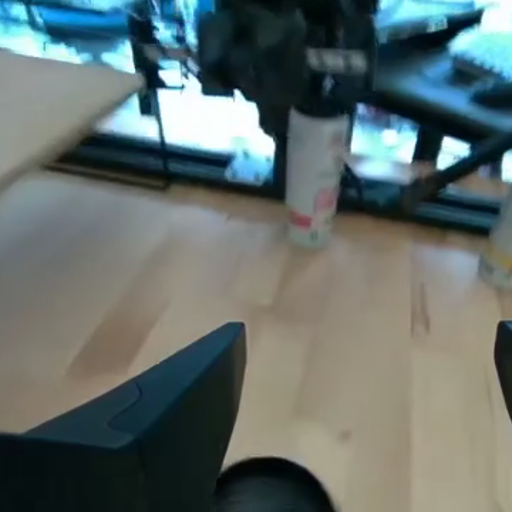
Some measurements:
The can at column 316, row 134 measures 5 cm across.
